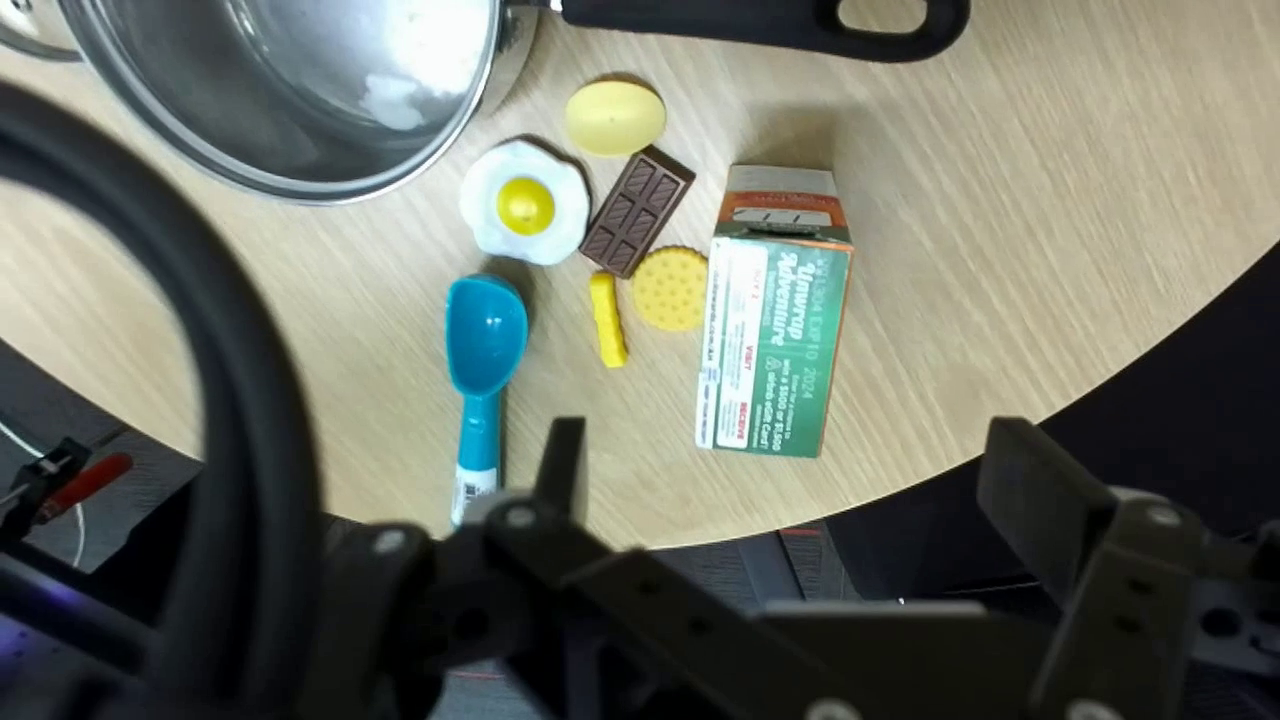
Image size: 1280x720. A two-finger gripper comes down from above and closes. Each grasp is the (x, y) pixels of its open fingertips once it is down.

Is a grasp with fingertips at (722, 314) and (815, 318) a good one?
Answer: No

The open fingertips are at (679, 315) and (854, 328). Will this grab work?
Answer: Yes

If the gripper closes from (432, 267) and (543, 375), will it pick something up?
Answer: Yes

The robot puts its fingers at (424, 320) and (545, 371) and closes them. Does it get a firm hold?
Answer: Yes

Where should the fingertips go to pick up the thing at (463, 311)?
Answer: [[436, 300], [550, 337]]

